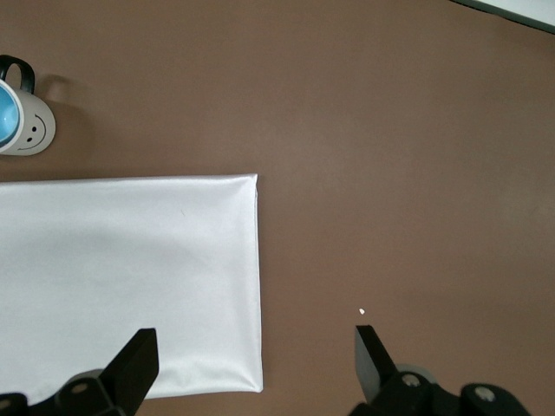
Question: What's the range from the camera to the surface at 529,86?
(A) 2.320 metres
(B) 4.687 metres
(C) 0.568 metres
(D) 1.148 metres
Answer: (C)

Question: How far does the surface at 113,315 lie from the point of view of this shot?
(A) 1.099 metres
(B) 2.381 metres
(C) 0.507 metres
(D) 5.157 metres
Answer: (C)

Question: So which is further, the surface at 228,59 or the surface at 386,343?
(A) the surface at 228,59
(B) the surface at 386,343
Answer: (B)

Question: From where this photo was taken, how far away is the surface at 227,293?
(A) 0.528 metres
(B) 0.279 metres
Answer: (A)

